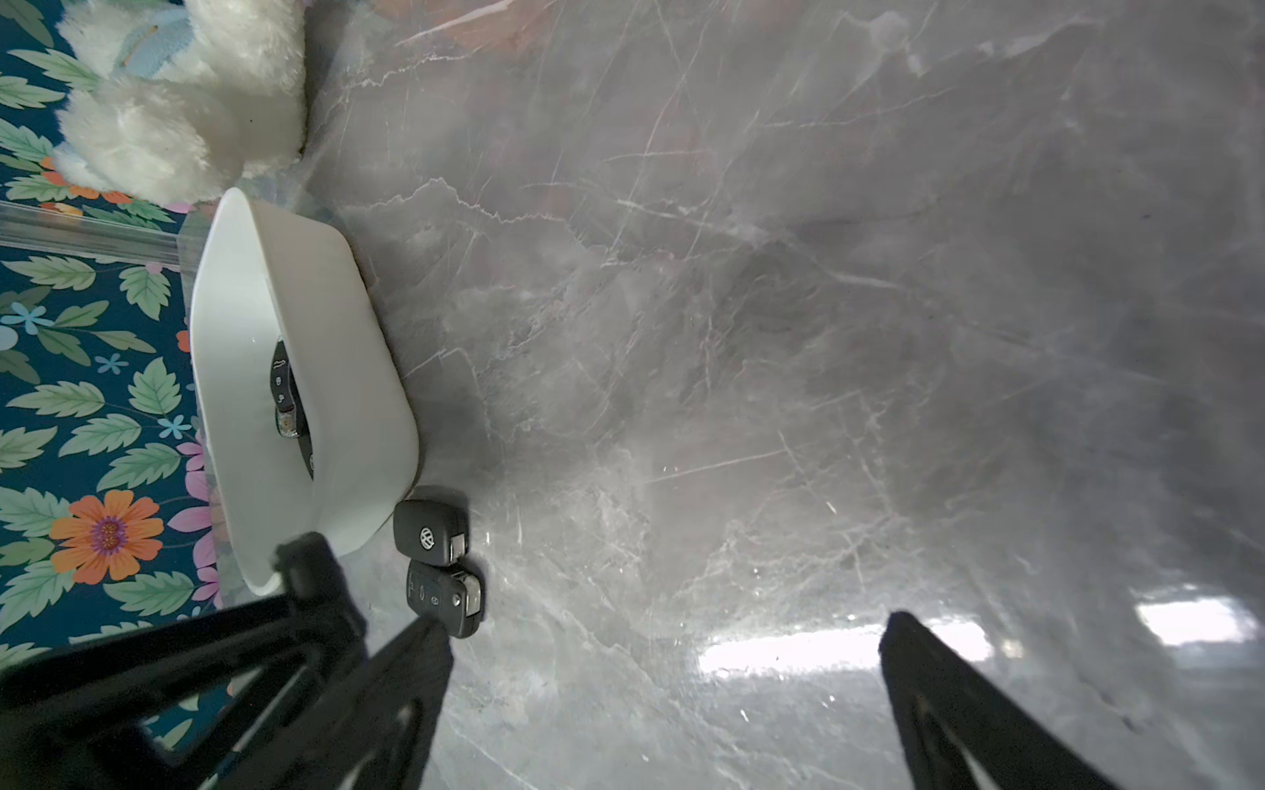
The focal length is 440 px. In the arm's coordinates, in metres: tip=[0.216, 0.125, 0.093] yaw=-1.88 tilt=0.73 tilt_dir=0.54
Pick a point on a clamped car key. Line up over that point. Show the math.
Clamped car key: pixel (432, 525)
Spot straight below the gripper: (780, 528)
Error right in the picture ≈ -0.204 m
Error up in the picture ≈ -0.029 m
Picture right, in the arm's axes = (cos(yaw), sin(yaw)) = (cos(-1.88), sin(-1.88)) = (-0.304, -0.953)
Picture up, in the arm's axes = (-sin(yaw), cos(yaw)) = (0.953, -0.304)
Move = error right * picture right + error up * picture up = -0.204 * (-0.304, -0.953) + (-0.029) * (0.953, -0.304) = (0.034, 0.203) m
Goal = tip + move = (0.216, 0.125) + (0.034, 0.203) = (0.250, 0.328) m
Length of the move = sqrt(0.034^2 + 0.203^2) = 0.206 m
Lined up already (within 0.02 m)? 0.206 >= 0.02, so no
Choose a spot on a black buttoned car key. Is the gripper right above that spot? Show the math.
Black buttoned car key: pixel (445, 590)
Spot straight below the gripper: (780, 528)
Error right in the picture ≈ -0.190 m
Error up in the picture ≈ -0.063 m
Picture right, in the arm's axes = (cos(yaw), sin(yaw)) = (cos(-1.88), sin(-1.88)) = (-0.304, -0.953)
Picture up, in the arm's axes = (-sin(yaw), cos(yaw)) = (0.953, -0.304)
Move = error right * picture right + error up * picture up = -0.190 * (-0.304, -0.953) + (-0.063) * (0.953, -0.304) = (-0.002, 0.200) m
Goal = tip + move = (0.216, 0.125) + (-0.002, 0.200) = (0.214, 0.325) m
Length of the move = sqrt((-0.002)^2 + 0.200^2) = 0.200 m
Lined up (within 0.02 m)? 0.200 >= 0.02, so no
